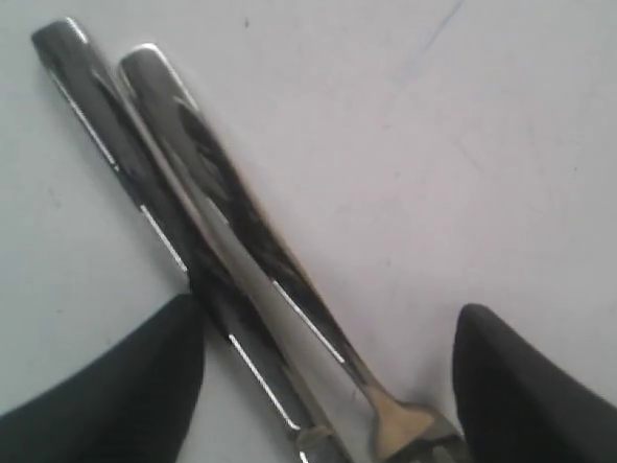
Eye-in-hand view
### Relative to the gripper, is the fork at x=419, y=446 on the left?
No

### What's the remaining forward stroke to the fork at x=419, y=446 (centimeters)? Reply in plain English.
1.0 centimetres more.

